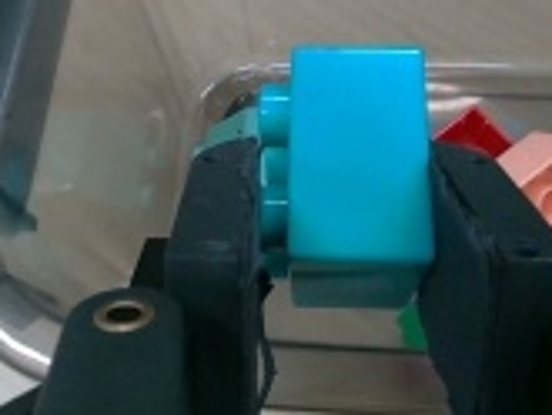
Depth check: is the spot at 209,8 in front of the teal block located at 356,165 from the camera's point of view?
[a] No
[b] Yes
[a]
What distance separates the spot at 152,15 from the camera?
[a] 24 cm
[b] 44 cm
[a]
For the spot at 506,28 and the spot at 346,182, whose distance to the camera is larger?
[a] the spot at 346,182
[b] the spot at 506,28
[b]
What's the distance between the spot at 346,182 and the spot at 15,386?
[a] 19 cm
[b] 9 cm
[a]
distance from camera to the spot at 15,386?
[a] 54 cm
[b] 25 cm
[c] 12 cm
[b]
How far off is the spot at 470,28 from whoever took this picture?
[a] 28 cm
[b] 61 cm
[a]
Give me the range from the camera to the spot at 276,35.
[a] 29 cm
[b] 19 cm
[c] 44 cm
[a]
